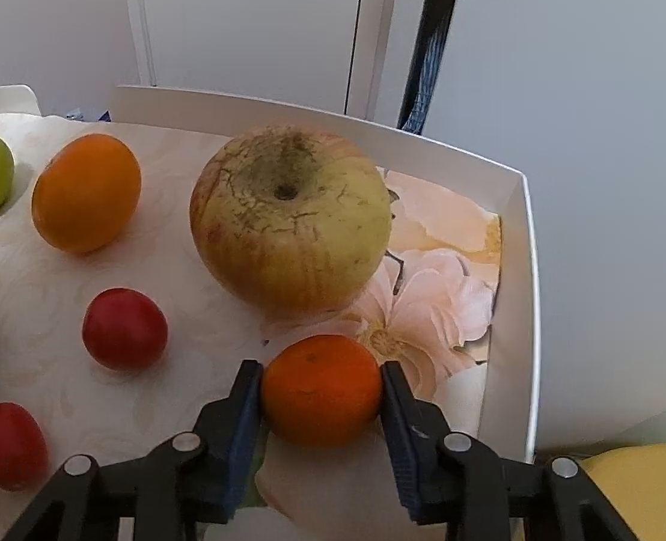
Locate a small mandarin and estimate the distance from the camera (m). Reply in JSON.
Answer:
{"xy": [321, 391], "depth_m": 0.096}

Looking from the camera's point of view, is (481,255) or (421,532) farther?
(481,255)

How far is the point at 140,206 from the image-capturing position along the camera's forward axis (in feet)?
0.582

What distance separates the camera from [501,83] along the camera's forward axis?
20.0cm

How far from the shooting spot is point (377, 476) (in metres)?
0.110

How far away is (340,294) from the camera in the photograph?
0.120m

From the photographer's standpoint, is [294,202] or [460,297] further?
[460,297]

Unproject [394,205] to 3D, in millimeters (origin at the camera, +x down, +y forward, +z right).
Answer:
(-33, 185, 31)

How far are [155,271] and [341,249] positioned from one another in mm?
94

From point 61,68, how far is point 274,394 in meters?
1.236

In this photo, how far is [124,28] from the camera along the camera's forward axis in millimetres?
936

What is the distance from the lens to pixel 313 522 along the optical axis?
0.326 feet

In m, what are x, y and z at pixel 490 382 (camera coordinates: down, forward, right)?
(0.043, 0.131, 0.062)

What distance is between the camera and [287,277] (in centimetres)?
10.9

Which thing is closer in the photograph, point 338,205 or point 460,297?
point 338,205

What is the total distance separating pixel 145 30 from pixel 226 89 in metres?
0.396

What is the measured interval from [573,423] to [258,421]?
704 mm

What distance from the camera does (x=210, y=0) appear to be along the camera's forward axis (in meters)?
0.866
